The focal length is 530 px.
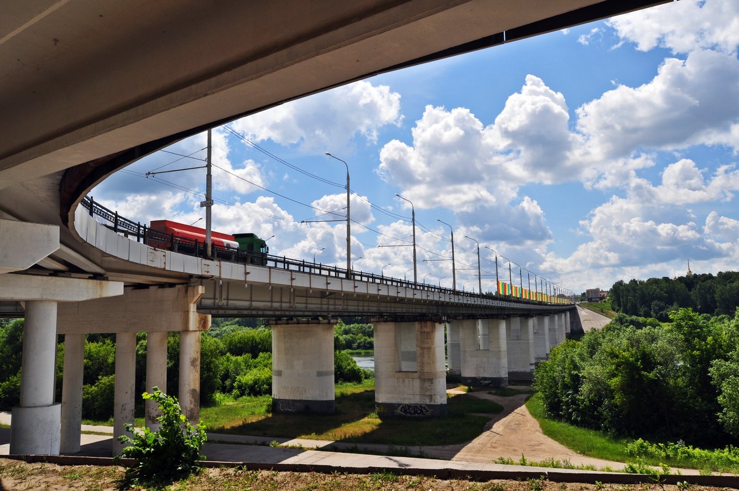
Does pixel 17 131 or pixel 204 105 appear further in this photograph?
pixel 17 131

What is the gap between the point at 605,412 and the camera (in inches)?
1490

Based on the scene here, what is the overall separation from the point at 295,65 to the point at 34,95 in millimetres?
5280

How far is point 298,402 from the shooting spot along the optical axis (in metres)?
47.2

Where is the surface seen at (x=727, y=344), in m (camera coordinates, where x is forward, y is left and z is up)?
(33.81, -22.88, -6.36)

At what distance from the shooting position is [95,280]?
65.0ft

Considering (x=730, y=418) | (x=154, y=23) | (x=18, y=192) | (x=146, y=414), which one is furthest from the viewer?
(x=730, y=418)

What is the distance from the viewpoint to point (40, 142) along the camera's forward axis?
8750 millimetres

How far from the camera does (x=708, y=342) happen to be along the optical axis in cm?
3419

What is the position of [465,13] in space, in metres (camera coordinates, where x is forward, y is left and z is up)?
(5.39, -0.98, 2.37)

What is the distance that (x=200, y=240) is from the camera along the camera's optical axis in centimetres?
3412

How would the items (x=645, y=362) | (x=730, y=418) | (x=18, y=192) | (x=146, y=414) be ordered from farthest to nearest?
(x=645, y=362)
(x=730, y=418)
(x=146, y=414)
(x=18, y=192)

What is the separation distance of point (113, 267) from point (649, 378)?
33260mm

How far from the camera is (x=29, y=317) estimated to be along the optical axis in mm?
18016

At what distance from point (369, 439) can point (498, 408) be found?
870 inches

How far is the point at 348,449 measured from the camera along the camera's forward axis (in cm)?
2938

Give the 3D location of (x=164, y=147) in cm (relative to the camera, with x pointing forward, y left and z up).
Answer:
(982, 381, 182)

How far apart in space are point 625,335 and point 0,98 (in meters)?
43.3

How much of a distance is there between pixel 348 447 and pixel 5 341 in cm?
5846

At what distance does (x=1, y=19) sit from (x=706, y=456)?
103 feet

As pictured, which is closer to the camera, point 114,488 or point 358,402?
point 114,488

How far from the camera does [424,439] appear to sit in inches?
1457
